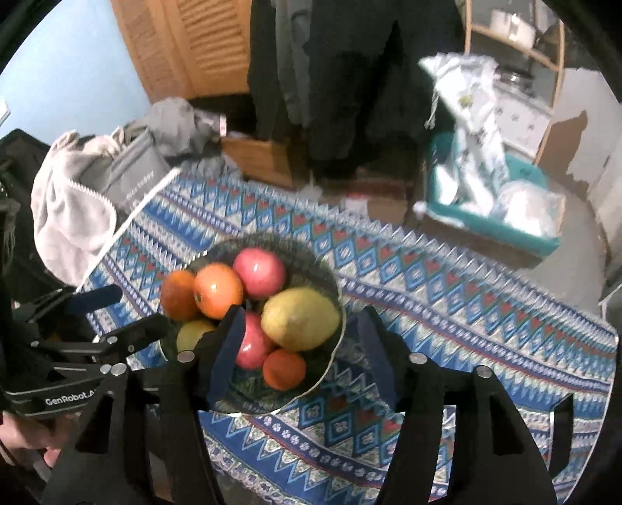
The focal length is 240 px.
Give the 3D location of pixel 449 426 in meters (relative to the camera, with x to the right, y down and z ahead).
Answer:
(0.183, 0.216, 0.193)

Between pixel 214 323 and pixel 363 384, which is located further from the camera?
pixel 214 323

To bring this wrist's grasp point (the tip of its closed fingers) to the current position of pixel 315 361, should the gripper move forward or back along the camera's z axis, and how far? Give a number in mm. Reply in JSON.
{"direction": "forward", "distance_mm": 113}

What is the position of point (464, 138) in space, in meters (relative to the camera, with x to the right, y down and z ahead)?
(0.326, -0.224, 0.356)

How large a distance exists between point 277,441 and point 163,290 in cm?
23.4

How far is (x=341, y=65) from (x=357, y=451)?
23.09 inches

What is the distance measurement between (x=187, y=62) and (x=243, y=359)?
92.2 cm

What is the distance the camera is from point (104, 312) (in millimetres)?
335

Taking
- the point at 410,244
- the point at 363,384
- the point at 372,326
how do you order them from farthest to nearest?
the point at 410,244 → the point at 363,384 → the point at 372,326

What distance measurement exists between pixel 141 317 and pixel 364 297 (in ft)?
1.193

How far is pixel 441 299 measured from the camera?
0.899 feet

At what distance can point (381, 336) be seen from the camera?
0.090 meters

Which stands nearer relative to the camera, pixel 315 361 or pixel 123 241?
pixel 315 361

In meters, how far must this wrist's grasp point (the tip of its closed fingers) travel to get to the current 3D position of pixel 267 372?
0.141

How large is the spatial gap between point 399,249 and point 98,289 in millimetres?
362

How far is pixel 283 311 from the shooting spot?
0.768 ft

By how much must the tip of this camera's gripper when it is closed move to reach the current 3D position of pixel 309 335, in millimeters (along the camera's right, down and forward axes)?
(8, 48, 100)

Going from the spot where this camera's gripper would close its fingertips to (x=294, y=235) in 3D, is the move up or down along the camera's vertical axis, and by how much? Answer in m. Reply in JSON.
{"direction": "up", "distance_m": 0.061}

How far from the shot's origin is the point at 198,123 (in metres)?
0.718

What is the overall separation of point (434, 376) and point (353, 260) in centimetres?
27.4

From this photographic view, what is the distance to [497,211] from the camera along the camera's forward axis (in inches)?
15.12

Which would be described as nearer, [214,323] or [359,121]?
[214,323]

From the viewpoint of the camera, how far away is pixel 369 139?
55.5 cm

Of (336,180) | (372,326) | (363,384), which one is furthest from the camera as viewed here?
(336,180)

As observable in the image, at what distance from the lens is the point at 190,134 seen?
69.0cm

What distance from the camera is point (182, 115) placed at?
25.98 inches

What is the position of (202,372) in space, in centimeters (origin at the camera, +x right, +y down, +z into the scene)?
(-3.5, 4.3, 7.3)
